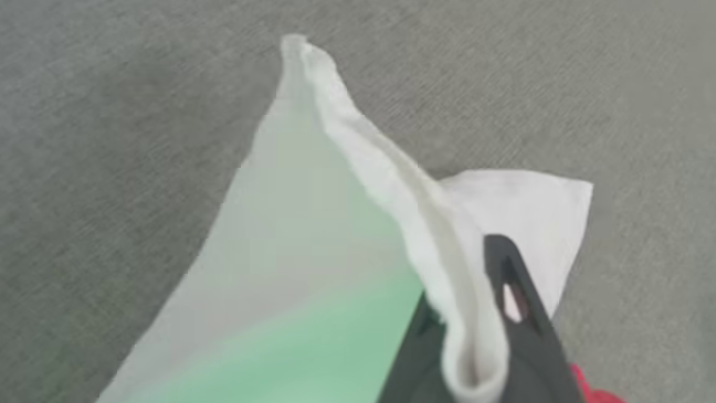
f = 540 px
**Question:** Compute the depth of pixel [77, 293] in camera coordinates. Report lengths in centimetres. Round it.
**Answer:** 17 centimetres

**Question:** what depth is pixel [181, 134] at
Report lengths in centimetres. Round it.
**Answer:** 19 centimetres

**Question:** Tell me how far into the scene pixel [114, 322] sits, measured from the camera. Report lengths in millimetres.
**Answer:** 172 millimetres

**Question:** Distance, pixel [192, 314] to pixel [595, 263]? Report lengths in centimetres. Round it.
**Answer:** 16 centimetres

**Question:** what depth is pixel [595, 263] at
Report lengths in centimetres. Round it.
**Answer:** 23 centimetres

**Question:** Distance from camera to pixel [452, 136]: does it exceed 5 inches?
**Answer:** Yes

